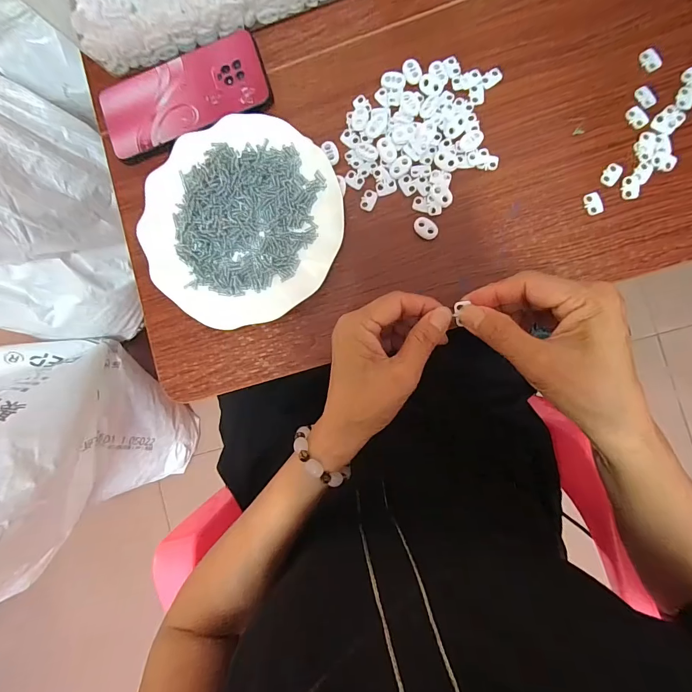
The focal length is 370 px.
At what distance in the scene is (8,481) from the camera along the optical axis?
1.486 ft

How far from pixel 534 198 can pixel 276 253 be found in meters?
0.236

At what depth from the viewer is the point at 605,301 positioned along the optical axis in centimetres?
21.3

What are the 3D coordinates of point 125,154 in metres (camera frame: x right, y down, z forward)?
(-0.216, -0.188, 0.360)

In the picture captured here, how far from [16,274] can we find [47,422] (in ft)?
0.813

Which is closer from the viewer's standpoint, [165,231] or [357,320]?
[357,320]

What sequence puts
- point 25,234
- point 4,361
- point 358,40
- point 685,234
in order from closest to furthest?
1. point 685,234
2. point 358,40
3. point 25,234
4. point 4,361

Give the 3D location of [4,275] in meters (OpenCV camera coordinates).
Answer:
(-0.535, -0.111, 0.577)

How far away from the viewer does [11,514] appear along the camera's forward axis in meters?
0.429

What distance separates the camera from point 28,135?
0.527m

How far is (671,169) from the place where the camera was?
31.1 centimetres

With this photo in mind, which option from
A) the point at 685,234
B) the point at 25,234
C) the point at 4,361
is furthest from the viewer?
the point at 4,361

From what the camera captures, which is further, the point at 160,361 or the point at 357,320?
the point at 160,361

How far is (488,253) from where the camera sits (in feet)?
1.084

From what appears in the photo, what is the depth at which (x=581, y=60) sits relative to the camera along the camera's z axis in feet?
1.070

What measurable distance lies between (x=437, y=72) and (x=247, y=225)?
0.726ft

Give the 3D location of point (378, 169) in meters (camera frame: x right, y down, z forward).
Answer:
(0.030, -0.163, 0.339)

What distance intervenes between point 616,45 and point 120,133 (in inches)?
18.19

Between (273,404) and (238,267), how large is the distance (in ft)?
0.643

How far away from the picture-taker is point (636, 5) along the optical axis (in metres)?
0.321

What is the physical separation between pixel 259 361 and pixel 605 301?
10.86 inches

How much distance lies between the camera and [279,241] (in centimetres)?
34.1

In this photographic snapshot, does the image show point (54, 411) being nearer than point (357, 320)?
No
